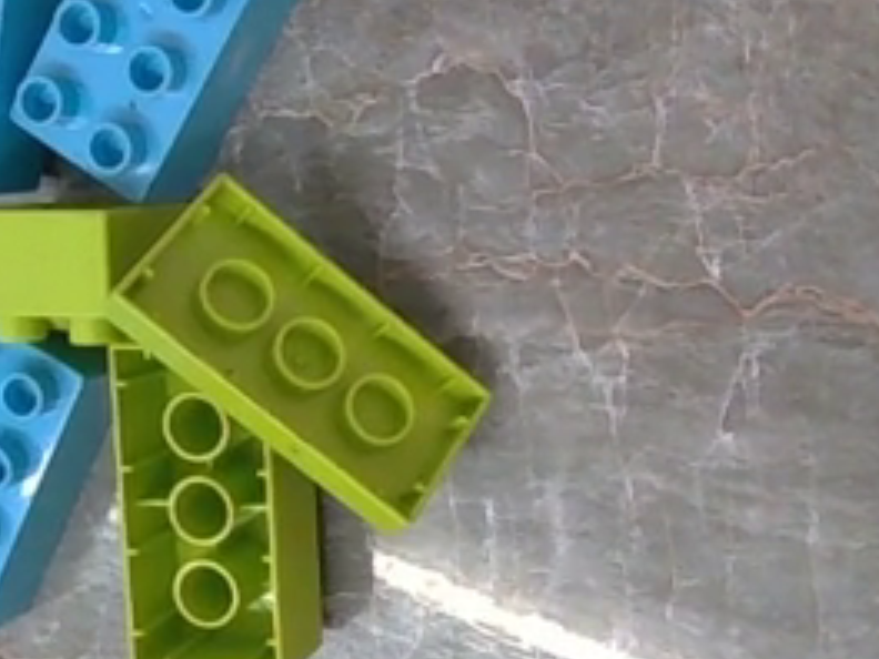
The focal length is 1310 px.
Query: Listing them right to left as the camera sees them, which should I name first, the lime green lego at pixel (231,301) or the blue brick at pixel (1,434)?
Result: the lime green lego
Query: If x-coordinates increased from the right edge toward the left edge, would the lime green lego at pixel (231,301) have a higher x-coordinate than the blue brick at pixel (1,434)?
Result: no
